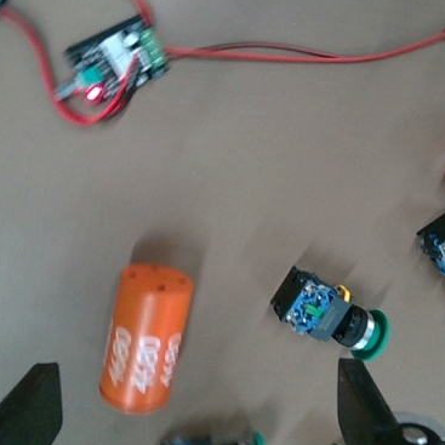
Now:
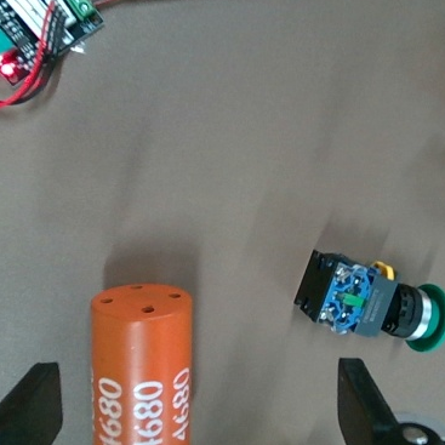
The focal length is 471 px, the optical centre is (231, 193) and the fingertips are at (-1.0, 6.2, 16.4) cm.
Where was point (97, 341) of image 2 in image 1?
[119, 301]
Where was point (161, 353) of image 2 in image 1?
[164, 320]
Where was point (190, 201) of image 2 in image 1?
[207, 212]
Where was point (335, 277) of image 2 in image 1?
[303, 290]
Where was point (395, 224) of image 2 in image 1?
[362, 259]
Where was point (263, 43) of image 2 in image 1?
[287, 103]
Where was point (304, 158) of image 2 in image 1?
[300, 195]
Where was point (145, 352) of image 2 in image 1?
[152, 316]
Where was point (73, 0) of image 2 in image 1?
[151, 53]
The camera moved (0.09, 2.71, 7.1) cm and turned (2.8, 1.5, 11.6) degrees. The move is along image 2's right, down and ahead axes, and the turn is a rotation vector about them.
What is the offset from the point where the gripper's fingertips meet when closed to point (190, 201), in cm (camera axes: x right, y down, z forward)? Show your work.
Match in image 1: (207, 212)
Lens distortion: small
Without the rotation = (207, 212) rotated by (-2.8, -1.5, -11.6) degrees = (201, 241)
Shift in y = 241 - 201 = 40 px
Pixels from centre = 241 - 193 = 48 px
Depth = (focal length * move down - pixels from centre * move ahead) / shift = (471 * 2.71 - 48 * 7.1) / 40 = (1276.41 - 340.8) / 40 = 935.61 / 40 = 23.4 cm
Right of the camera = (x - centre x) * depth / focal length = (190 - 231) * 23.4 / 471 = -2.0 cm
Down from the camera = (y - centre y) * depth / focal length = (201 - 193) * 23.4 / 471 = 0.4 cm
From the fingertips = (right, down, depth) - fingertips = (-2.0, 0.4, 23.4) - (-1.0, 6.2, 16.4) = (-1.0, -5.8, 7.0) cm
Between the fingers? no
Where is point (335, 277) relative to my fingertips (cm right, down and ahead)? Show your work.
Match in image 1: (303, 290)
Lens distortion: small
Without the rotation = (303, 290) rotated by (-2.8, -1.5, -11.6) degrees = (312, 298)
Shift in x = 312 - 335 = -23 px
Pixels from centre = 312 - 231 = 81 px
Depth = (focal length * move right - pixels from centre * move ahead) / shift = (471 * 0.09 - 81 * 7.1) / (-23) = (42.39 - 575.1) / (-23) = -532.71 / (-23) = 23.2 cm
Right of the camera = (x - centre x) * depth / focal length = (335 - 231) * 23.2 / 471 = 5.1 cm
Down from the camera = (y - centre y) * depth / focal length = (277 - 193) * 23.2 / 471 = 4.1 cm
From the fingertips = (right, down, depth) - fingertips = (5.1, 4.1, 23.2) - (-1.0, 6.2, 16.4) = (6.1, -2.1, 6.8) cm
Between the fingers? no
